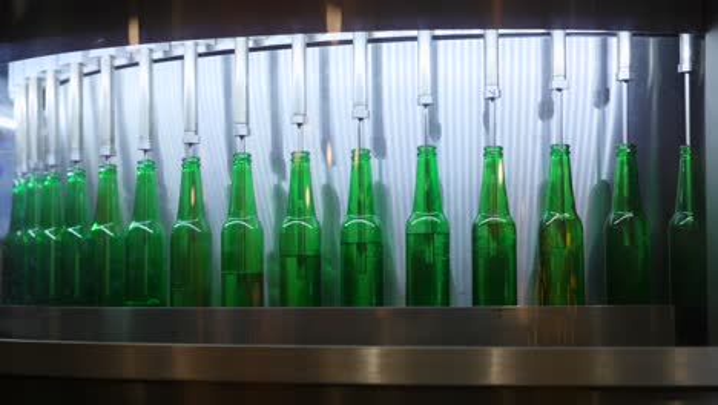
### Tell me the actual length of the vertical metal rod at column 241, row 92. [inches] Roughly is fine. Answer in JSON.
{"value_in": 6}

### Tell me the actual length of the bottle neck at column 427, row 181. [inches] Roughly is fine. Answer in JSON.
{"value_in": 4}

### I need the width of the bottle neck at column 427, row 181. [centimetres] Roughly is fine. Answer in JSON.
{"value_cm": 3}

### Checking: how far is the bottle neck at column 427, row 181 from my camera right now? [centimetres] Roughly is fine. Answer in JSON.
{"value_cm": 214}

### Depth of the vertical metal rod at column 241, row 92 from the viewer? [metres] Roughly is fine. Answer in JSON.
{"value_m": 2.13}

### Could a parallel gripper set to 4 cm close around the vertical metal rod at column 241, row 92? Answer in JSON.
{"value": true}

